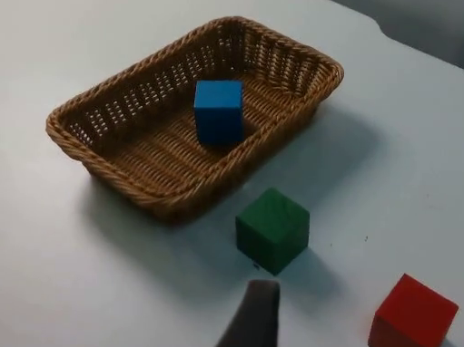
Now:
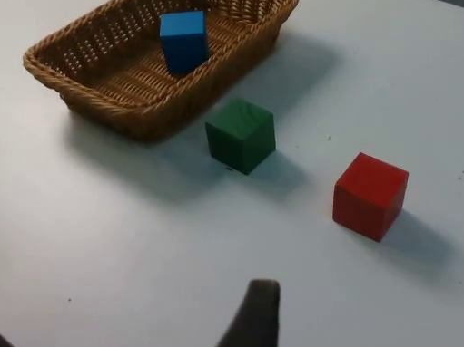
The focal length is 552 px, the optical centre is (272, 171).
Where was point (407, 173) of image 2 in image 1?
[456, 307]
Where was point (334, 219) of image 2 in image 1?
[369, 345]
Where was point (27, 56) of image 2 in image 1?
[51, 120]
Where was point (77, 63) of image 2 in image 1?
[103, 126]
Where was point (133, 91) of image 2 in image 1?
[160, 161]
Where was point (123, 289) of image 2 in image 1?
out of view
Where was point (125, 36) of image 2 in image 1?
[156, 97]
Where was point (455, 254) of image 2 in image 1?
out of view
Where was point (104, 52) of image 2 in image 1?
[133, 113]
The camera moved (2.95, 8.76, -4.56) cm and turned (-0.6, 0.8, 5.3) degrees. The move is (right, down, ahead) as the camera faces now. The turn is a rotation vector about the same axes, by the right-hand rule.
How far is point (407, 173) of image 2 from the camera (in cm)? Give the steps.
Same point in image 1: (456, 307)
Lens distortion: small
Without the rotation = (456, 307) rotated by (0.6, -0.8, -5.3) degrees = (458, 283)
Disparity in y = 283 - 173 = 110 px
Pixels from centre = 283 - 171 = 112 px
Depth = (focal length * move down - pixels from centre * move ahead) / disparity = (552 * 8.76 - 112 * (-4.56)) / 110 = (4835.52 - (-510.72)) / 110 = 5346.24 / 110 = 48.6 cm
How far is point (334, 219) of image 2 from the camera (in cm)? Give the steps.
Same point in image 1: (369, 345)
Lens distortion: small
Without the rotation = (369, 345) rotated by (0.6, -0.8, -5.3) degrees = (376, 329)
Disparity in y = 329 - 219 = 110 px
Pixels from centre = 329 - 171 = 158 px
Depth = (focal length * move down - pixels from centre * move ahead) / disparity = (552 * 8.76 - 158 * (-4.56)) / 110 = (4835.52 - (-720.48)) / 110 = 5556 / 110 = 50.5 cm
